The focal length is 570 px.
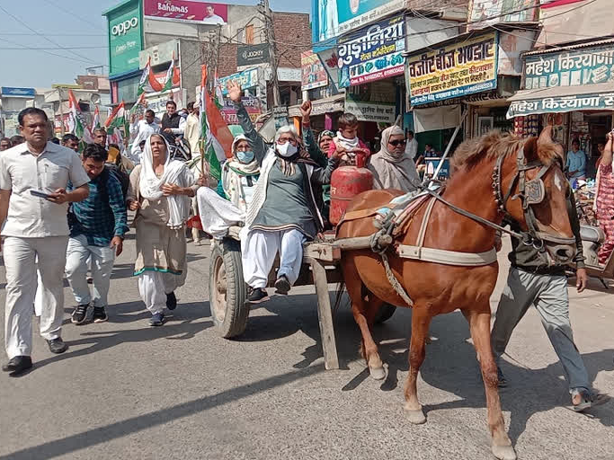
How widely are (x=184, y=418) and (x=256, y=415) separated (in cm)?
49

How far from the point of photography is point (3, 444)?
3.51 meters

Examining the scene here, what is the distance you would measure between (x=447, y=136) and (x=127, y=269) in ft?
35.1

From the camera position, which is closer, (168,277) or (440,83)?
(168,277)

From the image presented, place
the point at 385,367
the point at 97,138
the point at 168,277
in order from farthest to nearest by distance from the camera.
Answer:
the point at 97,138
the point at 168,277
the point at 385,367

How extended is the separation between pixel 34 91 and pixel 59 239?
78.3 metres

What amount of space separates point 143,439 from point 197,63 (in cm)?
3472

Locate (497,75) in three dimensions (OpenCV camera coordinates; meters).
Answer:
(3.86, -3.12, 11.63)

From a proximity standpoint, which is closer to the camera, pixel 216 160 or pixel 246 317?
pixel 246 317

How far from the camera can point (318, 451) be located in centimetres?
341

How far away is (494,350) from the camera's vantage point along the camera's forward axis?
4475mm

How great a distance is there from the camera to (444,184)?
3898mm

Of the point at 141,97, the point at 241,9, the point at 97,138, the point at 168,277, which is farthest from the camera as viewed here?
the point at 241,9

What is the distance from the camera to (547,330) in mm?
4152

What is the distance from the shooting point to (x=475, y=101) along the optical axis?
43.7 feet

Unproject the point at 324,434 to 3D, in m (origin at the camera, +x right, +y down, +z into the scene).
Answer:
(0.11, 1.30, 3.63)

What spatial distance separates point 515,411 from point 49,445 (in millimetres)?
3095

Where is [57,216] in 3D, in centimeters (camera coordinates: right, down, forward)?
(-219, -12, 496)

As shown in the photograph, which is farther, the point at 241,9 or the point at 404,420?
the point at 241,9

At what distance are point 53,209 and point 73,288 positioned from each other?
1490mm

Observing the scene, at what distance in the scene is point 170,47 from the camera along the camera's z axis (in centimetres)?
3674

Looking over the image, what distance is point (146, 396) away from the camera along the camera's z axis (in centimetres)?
421

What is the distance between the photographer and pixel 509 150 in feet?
11.2
